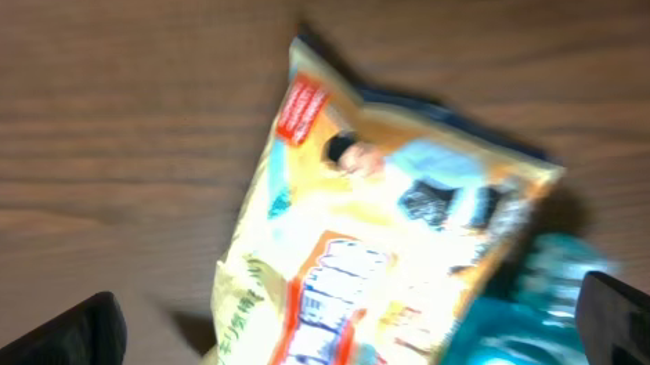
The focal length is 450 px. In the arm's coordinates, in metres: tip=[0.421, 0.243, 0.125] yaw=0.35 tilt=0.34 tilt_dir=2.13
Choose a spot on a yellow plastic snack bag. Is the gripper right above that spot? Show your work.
Yellow plastic snack bag: pixel (392, 198)
Going straight down, the gripper lands at: (354, 224)
Offset right in the picture: about 0.015 m
Offset up in the picture: about 0.011 m
Picture right, in the arm's axes = (cos(yaw), sin(yaw)) = (cos(0.35), sin(0.35)) = (0.939, 0.343)
Picture up, in the arm's axes = (-sin(yaw), cos(yaw)) = (-0.343, 0.939)
Move = offset right * picture right + offset up * picture up = 0.015 * (0.939, 0.343) + 0.011 * (-0.343, 0.939) = (0.010, 0.015) m
Target = tip + move = (0.421, 0.243) + (0.010, 0.015) = (0.431, 0.258) m
Distance to move = sqrt(0.010^2 + 0.015^2) = 0.018 m
Lined up (within 0.02 m)? 0.018 < 0.02, so yes
